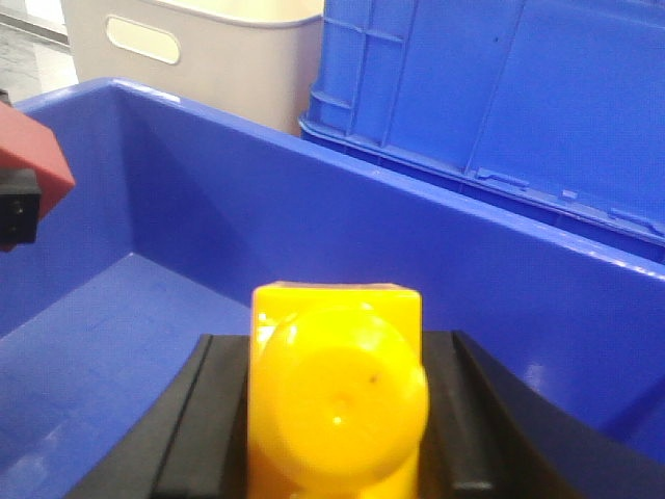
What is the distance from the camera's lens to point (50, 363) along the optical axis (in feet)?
1.298

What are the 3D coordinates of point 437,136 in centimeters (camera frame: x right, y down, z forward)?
(7.9, -7.3, 38.1)

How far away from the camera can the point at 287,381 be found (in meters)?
0.077

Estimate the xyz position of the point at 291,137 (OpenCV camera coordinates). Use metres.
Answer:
(-0.031, -0.075, 0.397)

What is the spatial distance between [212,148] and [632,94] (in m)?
0.292

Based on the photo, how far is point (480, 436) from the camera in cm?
8.5

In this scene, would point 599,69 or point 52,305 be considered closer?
point 599,69

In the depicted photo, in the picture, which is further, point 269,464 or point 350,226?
point 350,226

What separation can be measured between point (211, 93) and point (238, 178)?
8.4 centimetres

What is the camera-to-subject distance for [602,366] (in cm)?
33.6

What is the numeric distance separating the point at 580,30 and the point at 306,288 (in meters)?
0.297

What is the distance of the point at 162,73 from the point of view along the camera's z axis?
44.2cm

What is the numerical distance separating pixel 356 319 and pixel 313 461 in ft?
0.072

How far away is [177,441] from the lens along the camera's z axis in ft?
0.263

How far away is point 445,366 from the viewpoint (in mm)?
102

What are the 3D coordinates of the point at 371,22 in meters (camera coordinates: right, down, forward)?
(0.028, -0.149, 0.362)

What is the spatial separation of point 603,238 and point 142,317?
369 millimetres

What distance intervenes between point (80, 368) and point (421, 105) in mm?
324

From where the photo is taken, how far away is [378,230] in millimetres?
368

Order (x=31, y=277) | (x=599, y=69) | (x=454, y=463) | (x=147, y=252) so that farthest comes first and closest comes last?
(x=147, y=252) → (x=31, y=277) → (x=599, y=69) → (x=454, y=463)

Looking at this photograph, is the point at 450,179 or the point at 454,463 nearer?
the point at 454,463

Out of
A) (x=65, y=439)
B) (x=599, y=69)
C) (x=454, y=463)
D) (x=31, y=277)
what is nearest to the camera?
(x=454, y=463)

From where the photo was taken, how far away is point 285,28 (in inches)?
15.86
